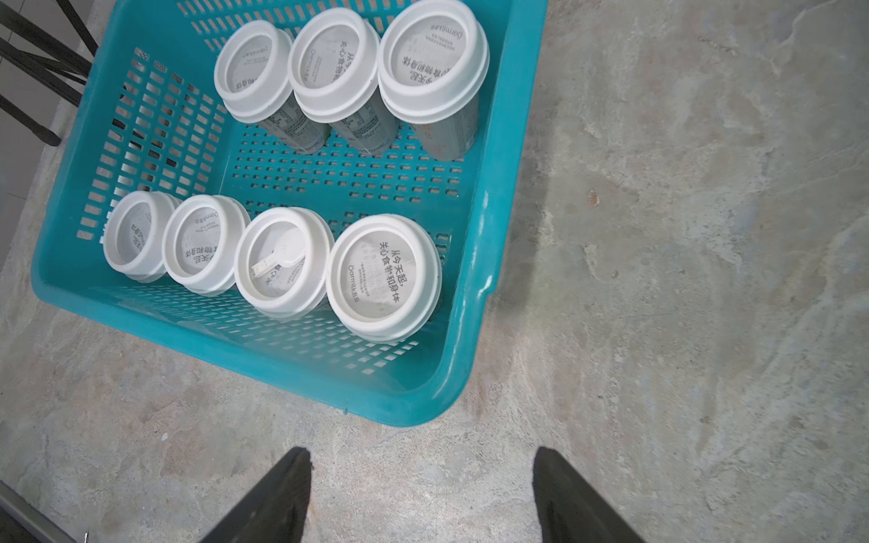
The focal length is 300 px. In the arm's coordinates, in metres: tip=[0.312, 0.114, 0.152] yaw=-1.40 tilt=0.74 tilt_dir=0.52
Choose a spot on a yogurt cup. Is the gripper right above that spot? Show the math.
Yogurt cup: at (251, 82)
Spot straight below the gripper: (481, 402)
Gap right in the picture ≈ -0.161 m
Gap up in the picture ≈ 0.229 m
Picture right, in the arm's axes = (cos(yaw), sin(yaw)) = (cos(-1.40), sin(-1.40)) = (0.170, -0.985)
Picture up, in the arm's axes = (-sin(yaw), cos(yaw)) = (0.985, 0.170)
Move = gap right × picture right + gap up × picture up = -0.161 × (0.170, -0.985) + 0.229 × (0.985, 0.170) = (0.198, 0.198) m
New position = tip + move = (0.312, 0.114) + (0.198, 0.198) = (0.510, 0.312) m
Distance to move = √(0.198² + 0.198²) = 0.280 m
Lined up (within 0.02 m)? 0.280 ≥ 0.02, so no
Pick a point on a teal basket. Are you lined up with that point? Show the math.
Teal basket: at (158, 136)
Spot straight below the gripper: (481, 402)
Gap right in the picture ≈ -0.290 m
Gap up in the picture ≈ 0.223 m
Picture right, in the arm's axes = (cos(yaw), sin(yaw)) = (cos(-1.40), sin(-1.40)) = (0.170, -0.985)
Picture up, in the arm's axes = (-sin(yaw), cos(yaw)) = (0.985, 0.170)
Move = gap right × picture right + gap up × picture up = -0.290 × (0.170, -0.985) + 0.223 × (0.985, 0.170) = (0.170, 0.324) m
New position = tip + move = (0.312, 0.114) + (0.170, 0.324) = (0.482, 0.438) m
Distance to move = √(0.170² + 0.324²) = 0.366 m
Lined up (within 0.02 m)? 0.366 ≥ 0.02, so no
